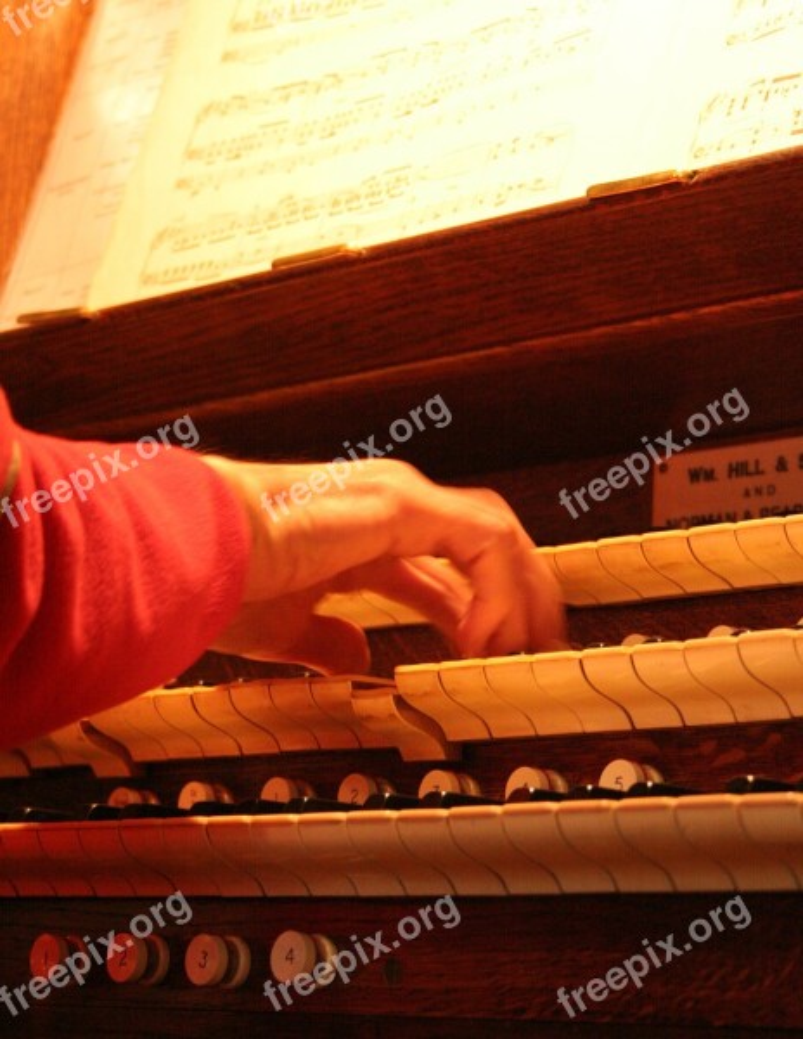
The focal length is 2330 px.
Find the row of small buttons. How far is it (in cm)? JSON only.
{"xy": [196, 958], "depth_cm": 80.4}
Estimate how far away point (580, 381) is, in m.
0.891
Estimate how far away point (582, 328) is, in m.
0.858
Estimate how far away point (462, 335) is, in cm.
88.0
